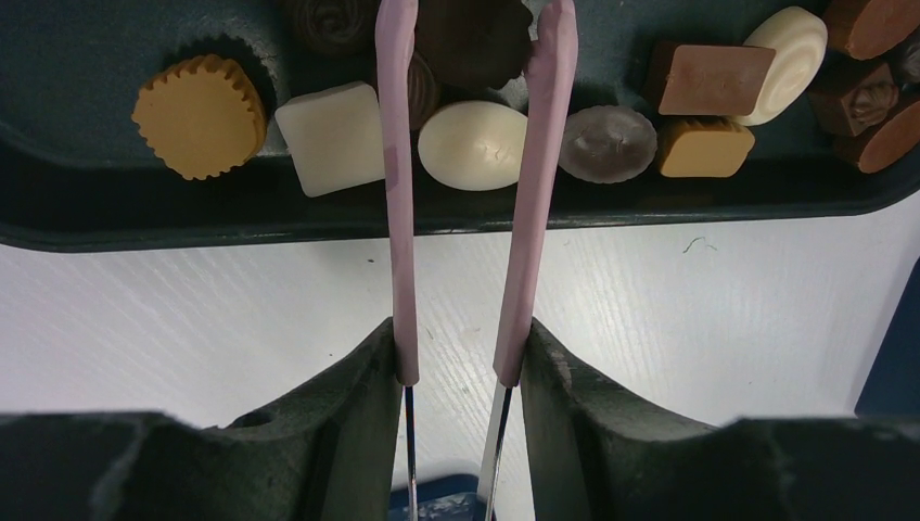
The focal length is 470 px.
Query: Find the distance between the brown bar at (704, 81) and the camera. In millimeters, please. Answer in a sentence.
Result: The brown bar at (704, 81) has a depth from the camera of 146 millimeters.
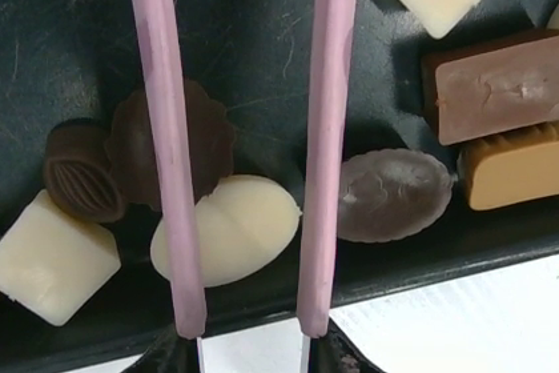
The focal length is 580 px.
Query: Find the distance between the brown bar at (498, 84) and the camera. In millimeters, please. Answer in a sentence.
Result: The brown bar at (498, 84) has a depth from the camera of 138 millimeters.
